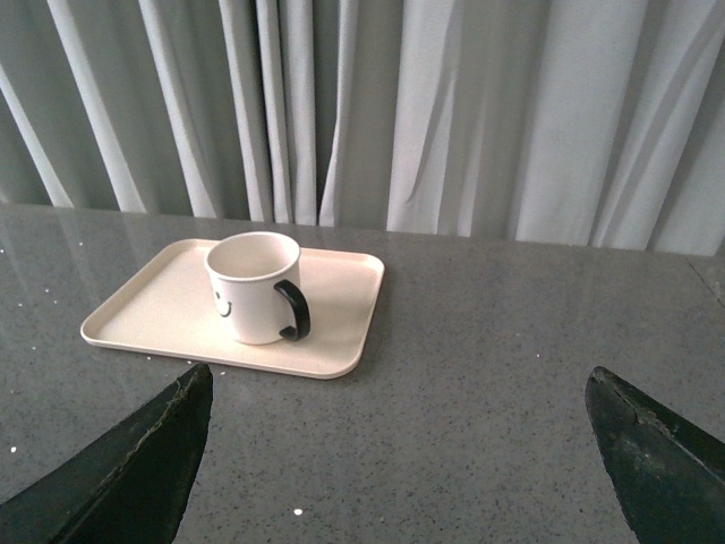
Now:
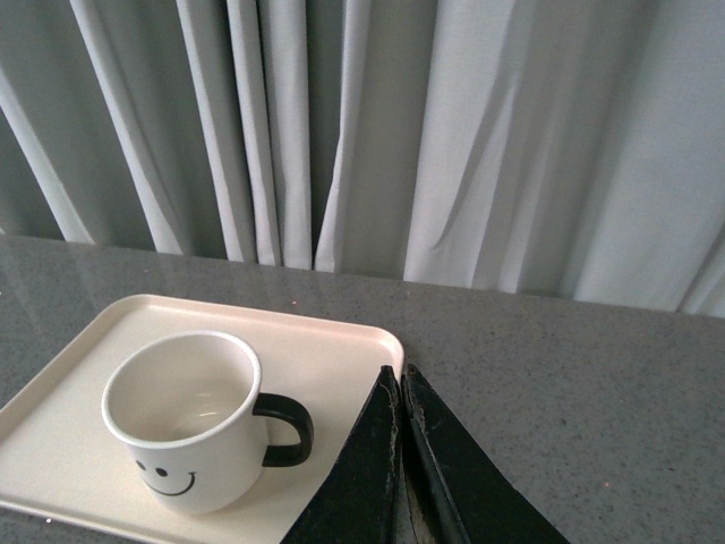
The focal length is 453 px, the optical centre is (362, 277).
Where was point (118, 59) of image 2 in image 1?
[178, 68]
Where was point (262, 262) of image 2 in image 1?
[278, 221]
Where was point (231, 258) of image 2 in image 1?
[254, 220]
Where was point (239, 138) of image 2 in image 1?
[263, 124]
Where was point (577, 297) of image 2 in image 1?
[516, 239]
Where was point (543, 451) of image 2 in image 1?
[478, 319]
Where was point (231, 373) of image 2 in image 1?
[268, 266]
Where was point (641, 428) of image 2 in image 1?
[547, 308]
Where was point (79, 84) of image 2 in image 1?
[143, 88]
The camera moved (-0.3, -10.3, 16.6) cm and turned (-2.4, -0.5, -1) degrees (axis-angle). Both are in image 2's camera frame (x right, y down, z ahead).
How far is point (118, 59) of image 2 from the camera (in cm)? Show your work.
Match in image 1: (178, 68)
Lens distortion: small
Corrected for the turn = (178, 68) rotated by (2.4, 0.5, 1) degrees = (183, 42)
Disparity in x = 183 − 118 = 65 px
Pixels from centre = 183 − 362 = -179 px
Depth = (focal length × move right − pixels from centre × move ahead) ÷ disparity = (453 × (-0.3) − (-179) × 16.6) ÷ 65 = (-135.9 − (-2971.4)) ÷ 65 = 2835.5 ÷ 65 = 43.6 cm
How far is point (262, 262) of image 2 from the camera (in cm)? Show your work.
Match in image 1: (278, 221)
Lens distortion: small
Corrected for the turn = (278, 221) rotated by (2.4, 0.5, 1) degrees = (283, 200)
Disparity in y = 200 − 262 = -62 px
Pixels from centre = 200 − 277 = -77 px
Depth = (focal length × move down − pixels from centre × move ahead) ÷ disparity = (453 × (-10.3) − (-77) × 16.6) ÷ (-62) = (-4665.9 − (-1278.2)) ÷ (-62) = -3387.7 ÷ (-62) = 54.6 cm
